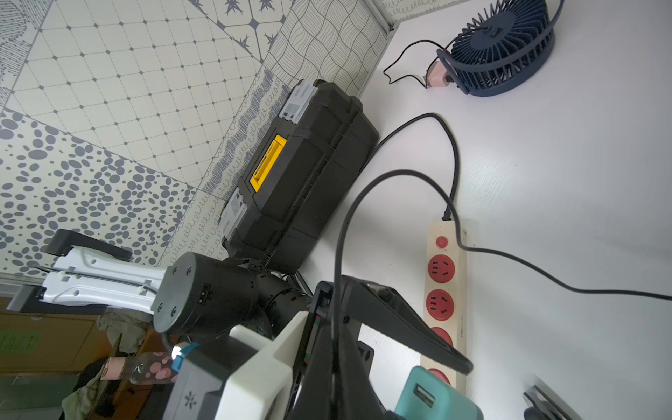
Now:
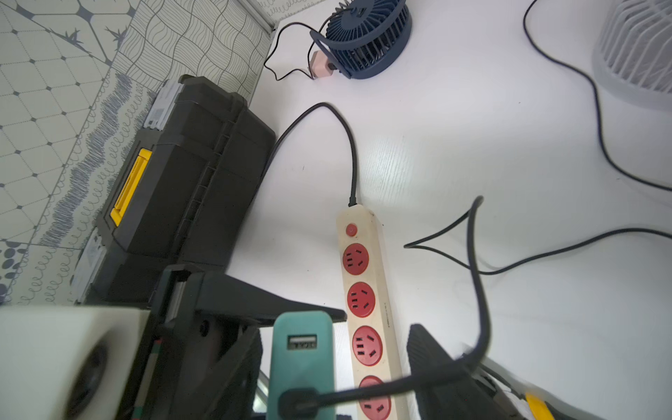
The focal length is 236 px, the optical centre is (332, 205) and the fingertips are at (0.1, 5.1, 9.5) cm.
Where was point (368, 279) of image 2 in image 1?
[450, 289]
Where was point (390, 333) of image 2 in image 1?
[462, 342]
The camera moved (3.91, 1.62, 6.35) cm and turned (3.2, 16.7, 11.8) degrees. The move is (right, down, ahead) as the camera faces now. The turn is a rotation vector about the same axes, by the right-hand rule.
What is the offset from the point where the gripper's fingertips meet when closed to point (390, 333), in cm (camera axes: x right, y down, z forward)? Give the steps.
Match in image 1: (462, 342)
Lens distortion: small, but non-square pixels can throw off triangulation
Depth ≈ 26.7 cm
Right of the camera ≈ 6.6 cm
Down from the camera ≈ 13.5 cm
From the fingertips = (right, down, depth) - fingertips = (6.6, 13.5, 26.7) - (0.1, 5.1, 9.5) = (6.5, 8.4, 17.2) cm
Between the fingers? no
